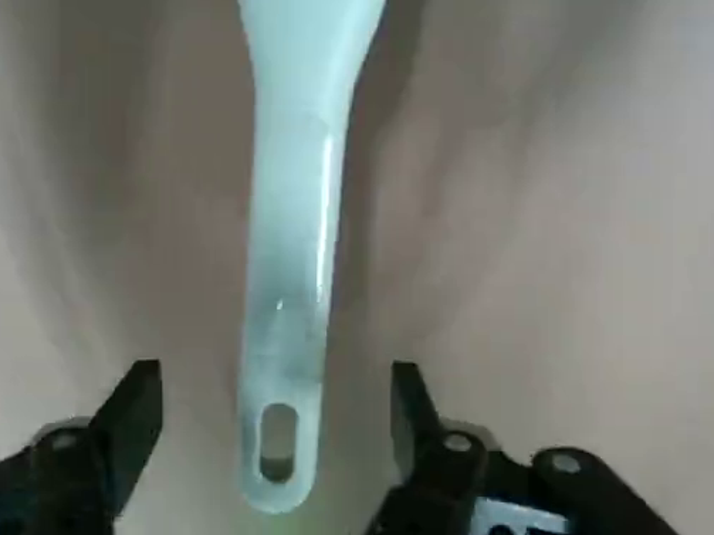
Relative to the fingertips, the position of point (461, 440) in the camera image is lower.
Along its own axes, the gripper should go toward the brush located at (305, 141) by 1 centimetre to the right and 7 centimetres up.
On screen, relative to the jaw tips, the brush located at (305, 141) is higher.
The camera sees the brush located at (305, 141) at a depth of 14 centimetres.
